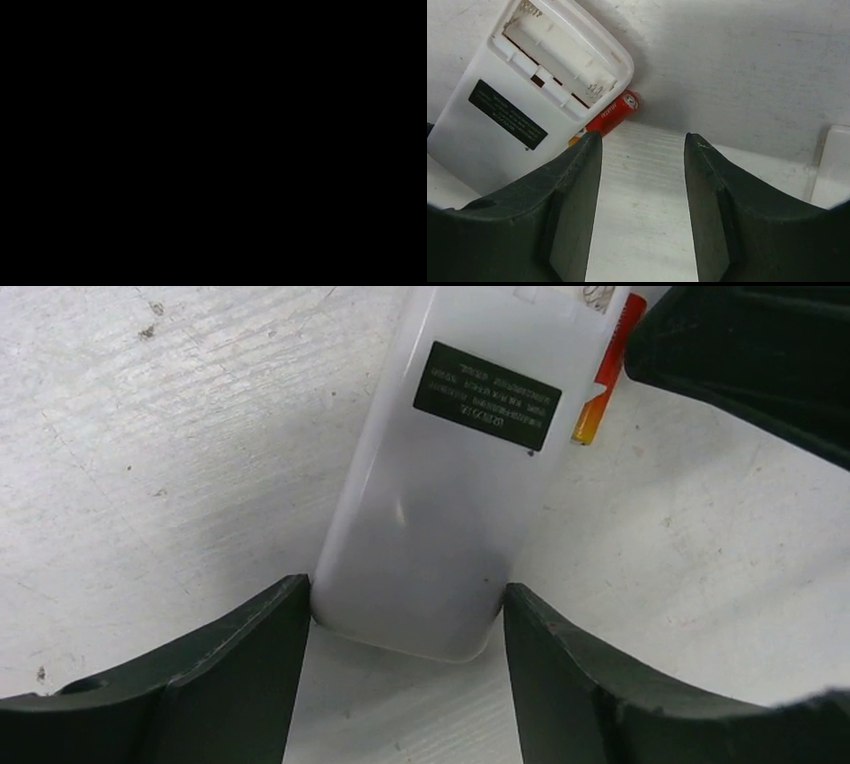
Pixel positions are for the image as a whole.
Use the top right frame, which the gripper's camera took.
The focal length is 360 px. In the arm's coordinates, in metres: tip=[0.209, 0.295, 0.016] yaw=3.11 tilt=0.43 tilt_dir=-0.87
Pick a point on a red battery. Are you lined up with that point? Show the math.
Red battery: at (614, 113)
Going straight down, the gripper lands at: (650, 123)
Offset right in the image ≈ -0.013 m
Offset up in the image ≈ 0.009 m
Image right, in the arm's axes = (cos(yaw), sin(yaw)) = (cos(3.11), sin(3.11)) = (-1.000, 0.032)
Image up, in the arm's axes = (-sin(yaw), cos(yaw)) = (-0.032, -1.000)
Move = offset right × image right + offset up × image up = -0.013 × (-1.000, 0.032) + 0.009 × (-0.032, -1.000) = (0.013, -0.009) m
Target = tip + move = (0.209, 0.295) + (0.013, -0.009) = (0.222, 0.286) m
Length of the move = √(0.013² + (-0.009)²) = 0.016 m
Lined up (within 0.02 m)? 0.016 < 0.02, so yes
